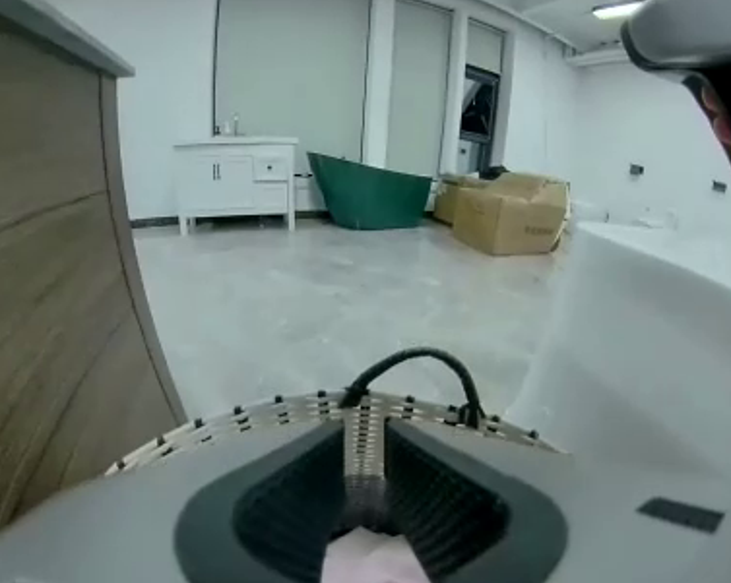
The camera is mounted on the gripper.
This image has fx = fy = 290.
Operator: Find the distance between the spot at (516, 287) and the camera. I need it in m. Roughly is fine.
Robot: 1.6 m
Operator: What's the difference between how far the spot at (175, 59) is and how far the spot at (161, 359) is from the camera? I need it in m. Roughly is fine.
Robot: 1.5 m
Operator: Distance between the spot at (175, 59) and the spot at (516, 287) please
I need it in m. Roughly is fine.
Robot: 3.4 m
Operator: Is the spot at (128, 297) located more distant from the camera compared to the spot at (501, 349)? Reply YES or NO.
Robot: NO
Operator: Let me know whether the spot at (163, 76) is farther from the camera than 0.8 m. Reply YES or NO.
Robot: YES
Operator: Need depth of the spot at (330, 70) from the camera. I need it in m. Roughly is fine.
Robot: 2.5 m
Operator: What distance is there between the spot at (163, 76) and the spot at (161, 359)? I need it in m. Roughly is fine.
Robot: 3.0 m
